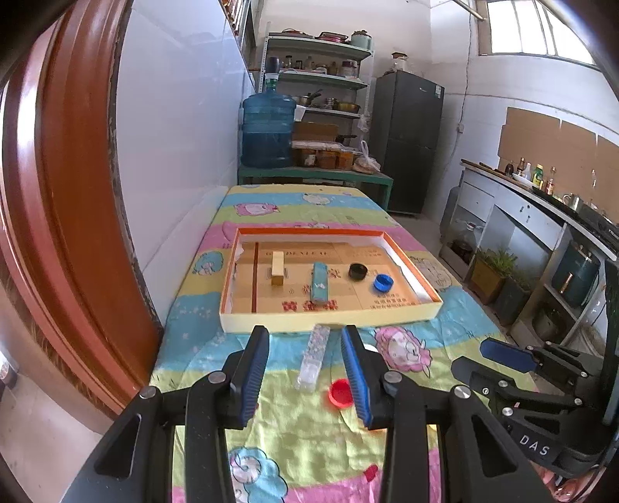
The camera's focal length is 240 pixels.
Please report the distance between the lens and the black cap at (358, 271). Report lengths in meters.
0.376
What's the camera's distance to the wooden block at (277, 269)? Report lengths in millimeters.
347
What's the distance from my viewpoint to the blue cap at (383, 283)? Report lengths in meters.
0.378
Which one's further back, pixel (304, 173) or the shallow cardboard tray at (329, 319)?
pixel (304, 173)
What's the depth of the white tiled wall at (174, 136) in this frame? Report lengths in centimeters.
27.3
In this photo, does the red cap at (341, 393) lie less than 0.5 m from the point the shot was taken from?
Yes
